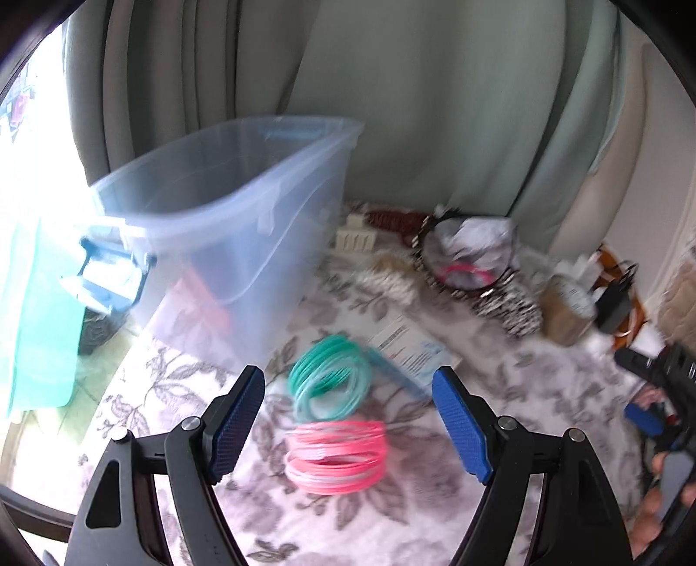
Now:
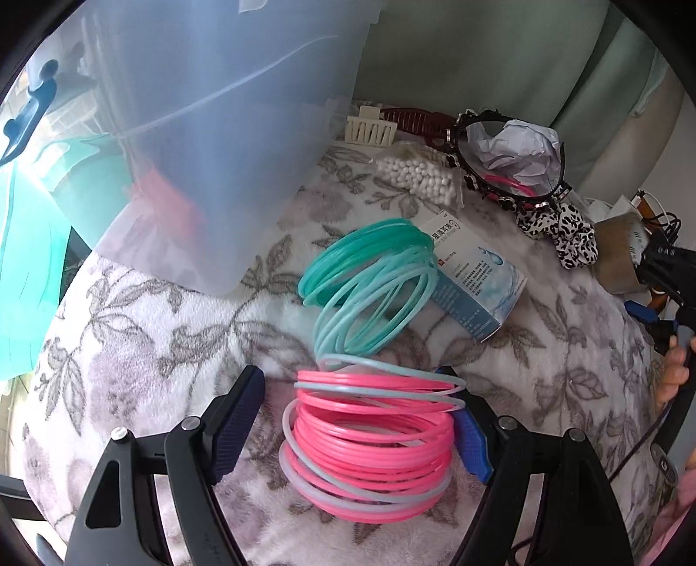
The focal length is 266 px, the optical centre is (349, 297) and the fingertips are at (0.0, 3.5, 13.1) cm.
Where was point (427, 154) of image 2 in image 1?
[397, 262]
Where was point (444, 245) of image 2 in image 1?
[397, 343]
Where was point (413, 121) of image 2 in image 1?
[391, 222]
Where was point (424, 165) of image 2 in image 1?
[392, 275]
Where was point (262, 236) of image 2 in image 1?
[278, 336]
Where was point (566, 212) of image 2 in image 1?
[510, 294]
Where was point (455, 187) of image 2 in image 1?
[415, 291]
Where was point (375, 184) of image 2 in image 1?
[356, 292]
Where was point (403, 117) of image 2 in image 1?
[383, 218]
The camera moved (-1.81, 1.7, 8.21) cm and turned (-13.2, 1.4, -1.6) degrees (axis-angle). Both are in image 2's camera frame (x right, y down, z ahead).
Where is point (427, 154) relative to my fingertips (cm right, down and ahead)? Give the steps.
Match in image 1: (397, 262)
Lens distortion: too large to triangulate
Depth by eye: about 19.3 cm
Right of the camera: about 6.6 cm
Down from the camera: about -12.0 cm
From the fingertips = (right, down, depth) - fingertips = (6.6, -12.0, 19.3) - (0.0, 3.5, 13.1) = (6.6, -15.5, 6.2) cm
Would the fingertips close on that exact spot? no
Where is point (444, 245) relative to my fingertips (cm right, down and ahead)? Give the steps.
Match in image 1: (397, 343)
Lens distortion: small
Without the rotation = (397, 343) rotated by (13.2, -1.4, 1.6) degrees = (389, 282)
Parallax in x = 389 - 444 = -55 px
Pixels from centre = 389 - 349 = 40 px
Depth = (focal length * move right - pixels from centre * move ahead) / parallax = (266 * (-1.81) - 40 * 8.21) / (-55) = (-481.46 - 328.4) / (-55) = -809.86 / (-55) = 14.7 cm
Right of the camera: about 5.6 cm
Down from the camera: about -3.0 cm
From the fingertips = (right, down, depth) - fingertips = (5.6, -3.0, 14.7) - (0.0, 3.5, 13.1) = (5.6, -6.5, 1.6) cm
Would the fingertips close on that exact spot? no
